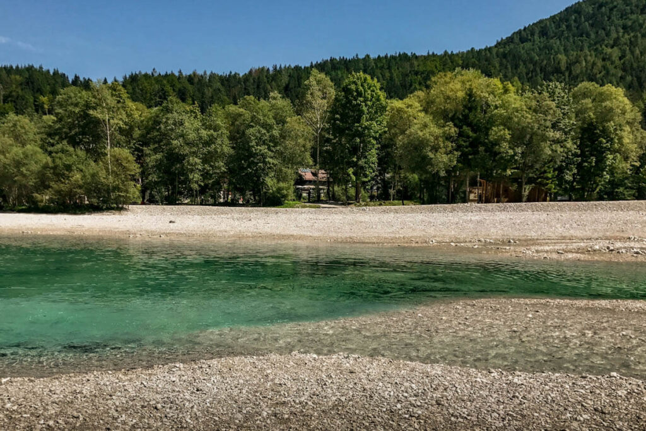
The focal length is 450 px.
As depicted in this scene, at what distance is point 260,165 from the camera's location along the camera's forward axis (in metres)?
58.5

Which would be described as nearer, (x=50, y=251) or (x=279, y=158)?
(x=50, y=251)

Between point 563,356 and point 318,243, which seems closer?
point 563,356

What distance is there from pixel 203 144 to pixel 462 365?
61.4 metres

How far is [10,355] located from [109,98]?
2059 inches

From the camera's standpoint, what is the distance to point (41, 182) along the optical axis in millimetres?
53438

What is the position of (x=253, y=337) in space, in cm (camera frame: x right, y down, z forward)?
(-171, 302, 1121)

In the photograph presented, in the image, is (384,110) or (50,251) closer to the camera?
(50,251)

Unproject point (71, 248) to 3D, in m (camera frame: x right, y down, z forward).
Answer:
(-16.04, 2.13, 28.95)

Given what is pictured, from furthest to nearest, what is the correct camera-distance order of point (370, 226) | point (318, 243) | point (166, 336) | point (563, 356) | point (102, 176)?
point (102, 176) > point (370, 226) > point (318, 243) > point (166, 336) > point (563, 356)

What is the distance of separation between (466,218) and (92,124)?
1783 inches

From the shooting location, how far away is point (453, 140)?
5541cm

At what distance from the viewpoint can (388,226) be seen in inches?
1473

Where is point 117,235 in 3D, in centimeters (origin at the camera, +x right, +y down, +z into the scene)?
(-1670, 159, 3691)

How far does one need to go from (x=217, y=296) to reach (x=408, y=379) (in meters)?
9.55

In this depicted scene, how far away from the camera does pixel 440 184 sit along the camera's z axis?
6481 cm

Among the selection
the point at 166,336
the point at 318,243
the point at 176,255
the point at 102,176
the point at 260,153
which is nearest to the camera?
the point at 166,336

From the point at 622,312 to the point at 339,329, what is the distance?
8.39 meters

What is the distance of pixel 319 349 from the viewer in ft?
33.4

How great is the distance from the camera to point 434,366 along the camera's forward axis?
350 inches

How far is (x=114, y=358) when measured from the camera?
9719 mm

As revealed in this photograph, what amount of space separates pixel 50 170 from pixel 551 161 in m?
58.9

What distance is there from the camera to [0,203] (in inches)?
2308
